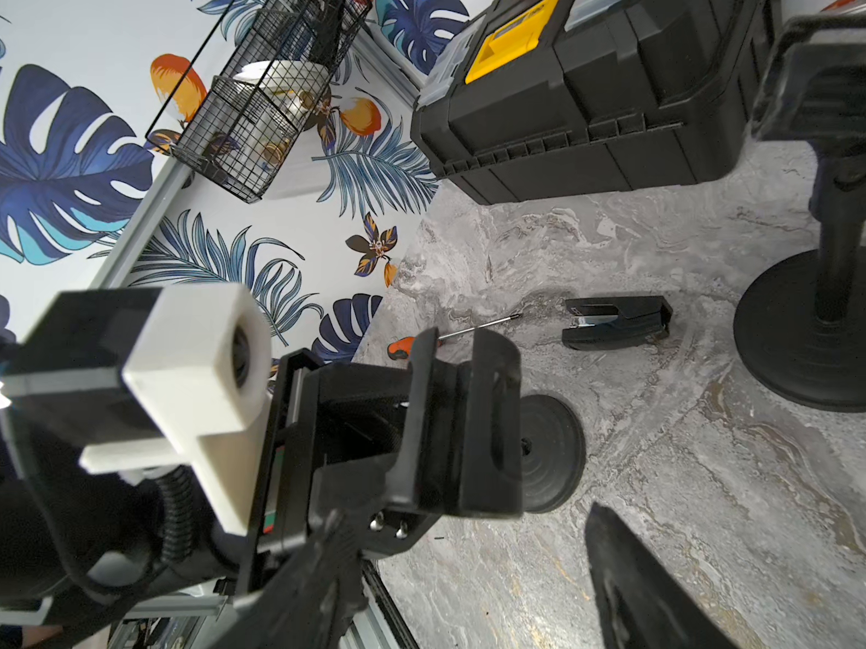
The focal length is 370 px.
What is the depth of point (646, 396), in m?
0.336
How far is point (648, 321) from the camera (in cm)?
33.6
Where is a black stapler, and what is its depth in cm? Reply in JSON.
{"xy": [619, 323], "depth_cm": 35.4}
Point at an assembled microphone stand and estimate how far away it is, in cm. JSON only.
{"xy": [846, 329], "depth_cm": 24.5}
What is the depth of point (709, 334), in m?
0.320
